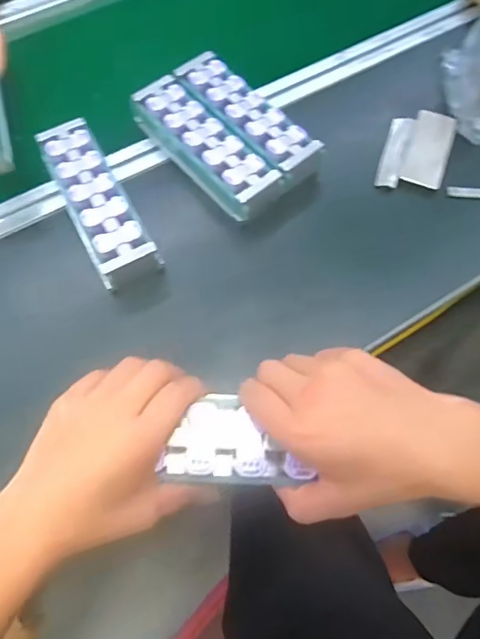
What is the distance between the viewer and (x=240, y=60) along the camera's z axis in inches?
44.26

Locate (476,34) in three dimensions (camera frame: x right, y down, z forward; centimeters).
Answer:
(25.8, -31.1, 50.7)

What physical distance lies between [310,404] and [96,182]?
313 mm

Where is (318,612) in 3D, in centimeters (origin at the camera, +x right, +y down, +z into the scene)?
(7.0, 26.4, 47.9)

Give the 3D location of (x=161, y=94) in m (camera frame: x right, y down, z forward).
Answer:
(-0.087, -0.249, 0.513)

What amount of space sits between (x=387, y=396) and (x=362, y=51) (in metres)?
0.514

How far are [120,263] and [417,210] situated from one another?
1.062 feet

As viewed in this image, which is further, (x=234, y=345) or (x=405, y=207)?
(x=405, y=207)

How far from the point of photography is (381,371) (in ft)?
1.000

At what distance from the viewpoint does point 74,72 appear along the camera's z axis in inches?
41.54

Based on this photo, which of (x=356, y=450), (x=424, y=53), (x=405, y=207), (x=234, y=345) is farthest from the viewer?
(x=424, y=53)

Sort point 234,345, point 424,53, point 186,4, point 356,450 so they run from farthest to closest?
point 186,4 > point 424,53 > point 234,345 > point 356,450

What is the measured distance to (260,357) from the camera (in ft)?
1.538

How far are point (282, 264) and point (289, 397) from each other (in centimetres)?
23.7

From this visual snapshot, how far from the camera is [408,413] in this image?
28.8 centimetres

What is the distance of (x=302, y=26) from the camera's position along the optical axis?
3.491 feet

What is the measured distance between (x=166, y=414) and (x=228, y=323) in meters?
0.181

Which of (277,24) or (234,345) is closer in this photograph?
(234,345)

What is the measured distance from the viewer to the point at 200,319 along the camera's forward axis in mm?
481

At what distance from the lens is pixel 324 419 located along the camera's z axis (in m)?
0.292

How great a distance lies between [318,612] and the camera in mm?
479

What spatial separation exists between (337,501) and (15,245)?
683 millimetres
